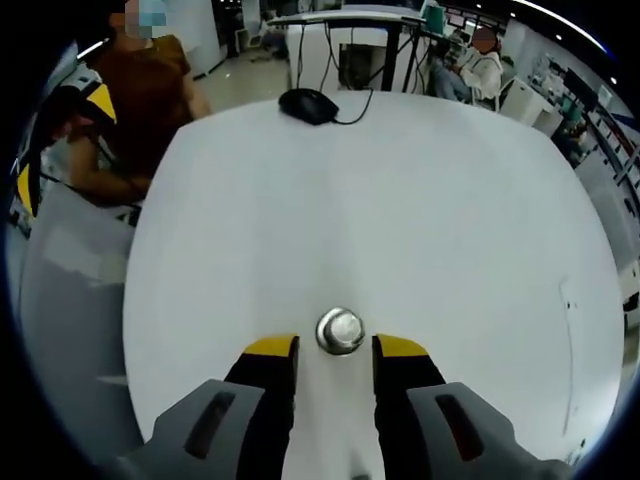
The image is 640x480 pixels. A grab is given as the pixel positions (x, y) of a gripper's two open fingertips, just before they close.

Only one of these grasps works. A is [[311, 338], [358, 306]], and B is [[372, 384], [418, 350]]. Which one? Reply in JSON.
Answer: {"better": "A", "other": "misses"}

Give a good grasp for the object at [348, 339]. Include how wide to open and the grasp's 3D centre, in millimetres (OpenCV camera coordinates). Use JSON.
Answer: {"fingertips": [[321, 305], [362, 358]], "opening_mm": 43, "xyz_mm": [8, 55, 124]}

